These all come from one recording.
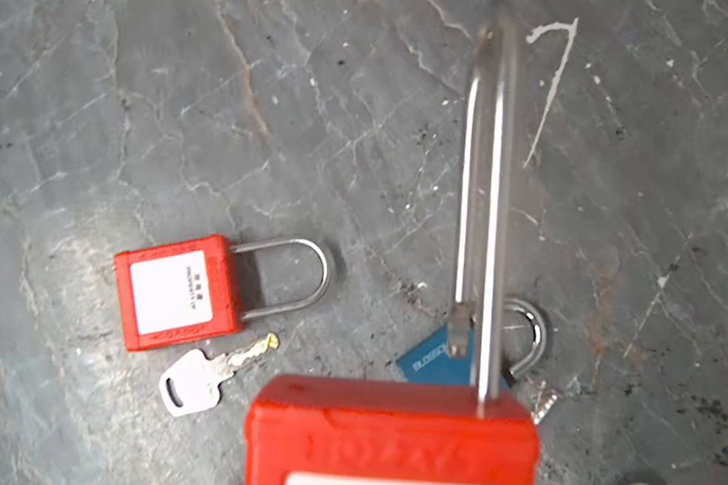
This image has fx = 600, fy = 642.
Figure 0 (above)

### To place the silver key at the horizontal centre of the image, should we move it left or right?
right

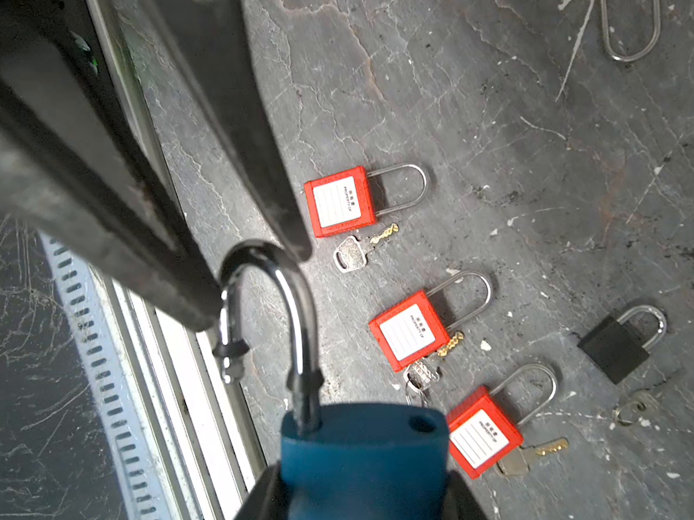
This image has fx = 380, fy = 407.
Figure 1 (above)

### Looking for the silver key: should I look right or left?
right

